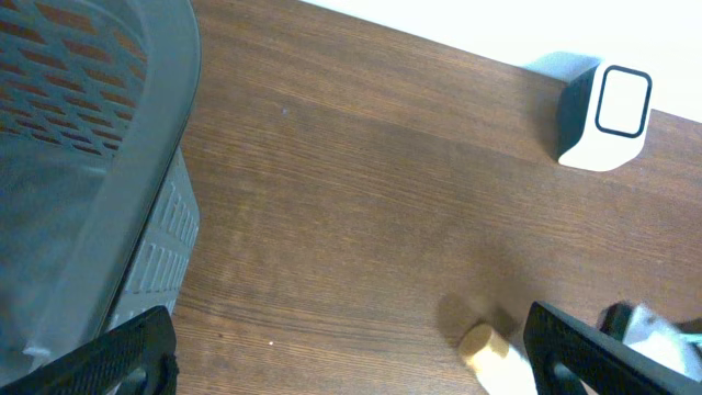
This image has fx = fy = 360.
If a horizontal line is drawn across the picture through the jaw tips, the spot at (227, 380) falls below it.
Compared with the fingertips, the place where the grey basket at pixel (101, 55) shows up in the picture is higher.
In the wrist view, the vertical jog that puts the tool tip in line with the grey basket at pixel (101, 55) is 0.056 m up.
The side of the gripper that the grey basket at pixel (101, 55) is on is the left.
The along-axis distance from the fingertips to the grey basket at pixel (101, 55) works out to 0.160 m.
